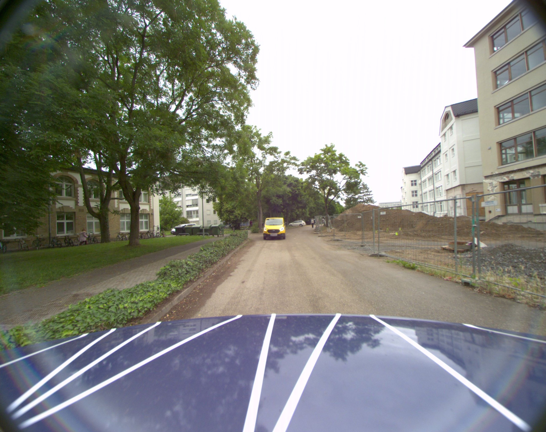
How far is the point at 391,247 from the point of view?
37.5ft

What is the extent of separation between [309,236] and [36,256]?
20217 mm

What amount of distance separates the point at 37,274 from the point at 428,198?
7981 cm

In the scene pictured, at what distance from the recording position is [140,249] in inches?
454

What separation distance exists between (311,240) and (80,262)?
14.7 metres

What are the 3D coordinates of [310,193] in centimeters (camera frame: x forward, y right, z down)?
(2963, 568, -382)

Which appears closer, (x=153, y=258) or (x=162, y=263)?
(x=162, y=263)

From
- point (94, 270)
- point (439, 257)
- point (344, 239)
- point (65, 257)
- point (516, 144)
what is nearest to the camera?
point (94, 270)

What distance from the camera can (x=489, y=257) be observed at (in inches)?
242

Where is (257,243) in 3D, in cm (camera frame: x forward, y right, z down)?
(1484, -127, 199)

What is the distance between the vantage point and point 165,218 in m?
39.7

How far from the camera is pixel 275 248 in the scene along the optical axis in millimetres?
12087

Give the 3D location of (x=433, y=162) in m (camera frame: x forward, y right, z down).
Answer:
(53.46, 44.57, -15.53)

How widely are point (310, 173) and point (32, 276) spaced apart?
26.9 m

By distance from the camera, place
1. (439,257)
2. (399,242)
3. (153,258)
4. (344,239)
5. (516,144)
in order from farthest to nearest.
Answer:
(516,144) > (344,239) > (399,242) > (153,258) > (439,257)

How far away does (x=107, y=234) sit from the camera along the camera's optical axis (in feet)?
53.1

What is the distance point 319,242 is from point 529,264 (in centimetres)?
1031

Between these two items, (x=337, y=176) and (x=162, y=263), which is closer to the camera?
(x=162, y=263)

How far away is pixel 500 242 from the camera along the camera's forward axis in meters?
11.2

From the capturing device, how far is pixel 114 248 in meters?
12.8

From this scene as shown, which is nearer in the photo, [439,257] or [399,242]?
[439,257]

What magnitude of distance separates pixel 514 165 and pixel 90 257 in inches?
1365

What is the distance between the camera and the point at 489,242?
1147 centimetres
